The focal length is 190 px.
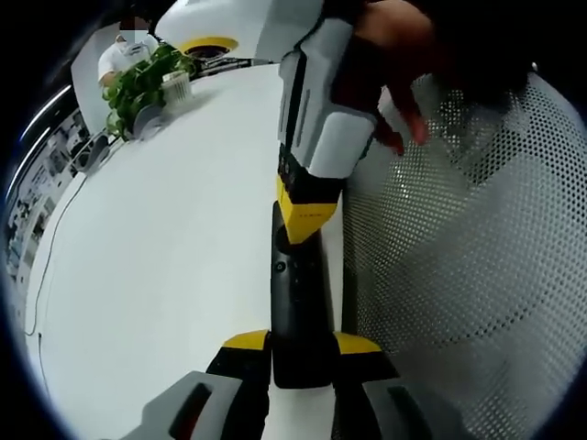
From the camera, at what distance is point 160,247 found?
6.12 inches

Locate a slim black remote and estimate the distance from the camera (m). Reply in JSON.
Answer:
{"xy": [295, 302], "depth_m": 0.118}

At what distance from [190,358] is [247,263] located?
0.299 ft

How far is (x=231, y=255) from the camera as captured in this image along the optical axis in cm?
15.2

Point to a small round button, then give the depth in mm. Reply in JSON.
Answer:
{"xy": [281, 266], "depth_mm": 132}

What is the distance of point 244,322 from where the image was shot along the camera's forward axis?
0.123m

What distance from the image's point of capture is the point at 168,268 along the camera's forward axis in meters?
0.144

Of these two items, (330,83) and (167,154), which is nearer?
(330,83)

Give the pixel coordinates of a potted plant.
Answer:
(142, 82)

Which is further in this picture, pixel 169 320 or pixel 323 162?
pixel 169 320

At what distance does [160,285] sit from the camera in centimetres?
13.5

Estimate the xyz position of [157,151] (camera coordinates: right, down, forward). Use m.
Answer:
(-0.281, -0.162, 0.268)

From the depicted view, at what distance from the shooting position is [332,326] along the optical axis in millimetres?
122

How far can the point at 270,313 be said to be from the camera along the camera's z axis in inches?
5.01

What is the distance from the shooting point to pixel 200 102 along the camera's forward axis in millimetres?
426

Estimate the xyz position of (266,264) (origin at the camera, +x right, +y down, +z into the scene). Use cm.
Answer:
(-2.9, 2.3, 14.8)

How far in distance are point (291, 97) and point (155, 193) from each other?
0.225 m

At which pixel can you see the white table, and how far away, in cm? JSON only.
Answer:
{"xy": [166, 238], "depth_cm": 16.1}

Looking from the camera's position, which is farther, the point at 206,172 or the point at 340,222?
the point at 206,172

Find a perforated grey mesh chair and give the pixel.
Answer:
[459,266]

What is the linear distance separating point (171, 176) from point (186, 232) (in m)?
0.120

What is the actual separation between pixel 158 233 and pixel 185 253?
0.053 meters
